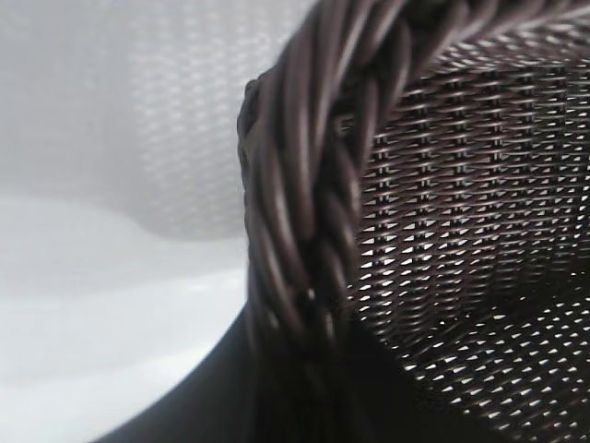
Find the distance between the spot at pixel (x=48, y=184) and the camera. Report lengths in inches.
9

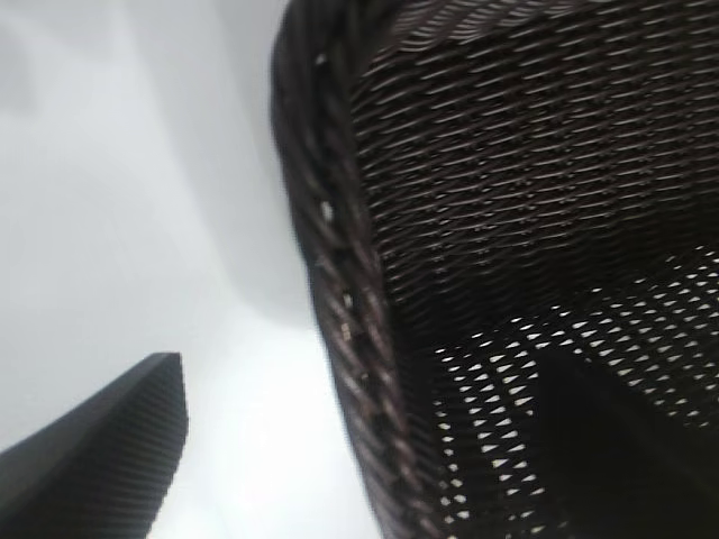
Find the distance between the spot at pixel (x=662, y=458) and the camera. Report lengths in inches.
3

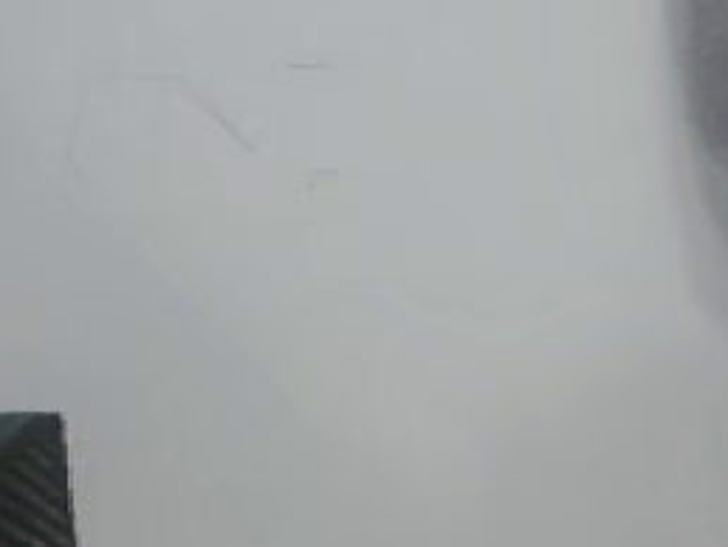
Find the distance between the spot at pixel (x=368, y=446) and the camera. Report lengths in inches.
15

